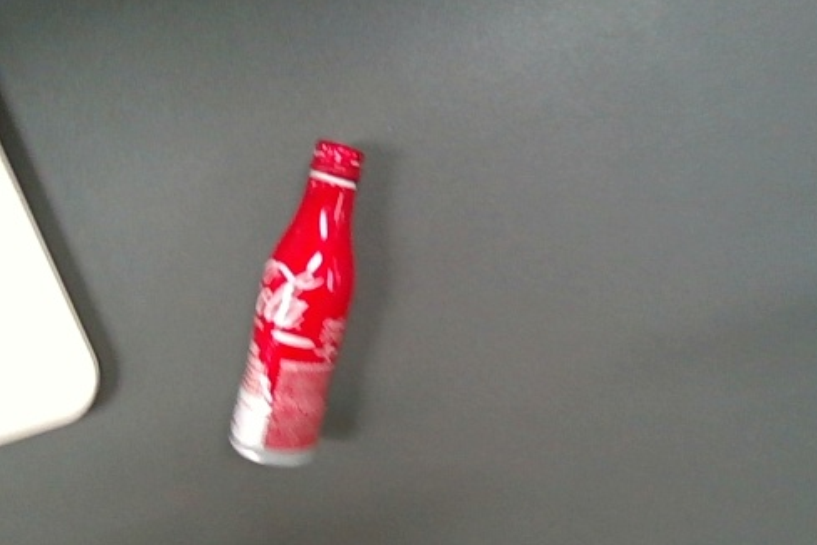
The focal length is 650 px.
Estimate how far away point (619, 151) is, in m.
0.385
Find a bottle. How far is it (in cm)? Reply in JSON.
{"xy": [308, 278], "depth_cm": 35.0}
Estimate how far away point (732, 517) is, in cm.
44.4
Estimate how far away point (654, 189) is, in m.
0.391
